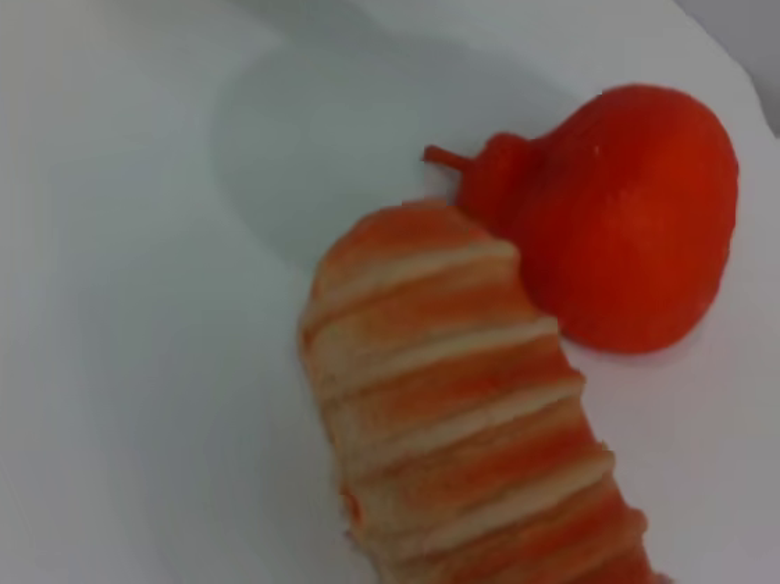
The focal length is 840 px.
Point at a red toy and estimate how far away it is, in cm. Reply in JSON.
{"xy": [626, 223], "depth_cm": 21.3}
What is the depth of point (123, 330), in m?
0.211
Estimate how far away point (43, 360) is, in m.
0.200
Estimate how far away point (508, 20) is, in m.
0.350
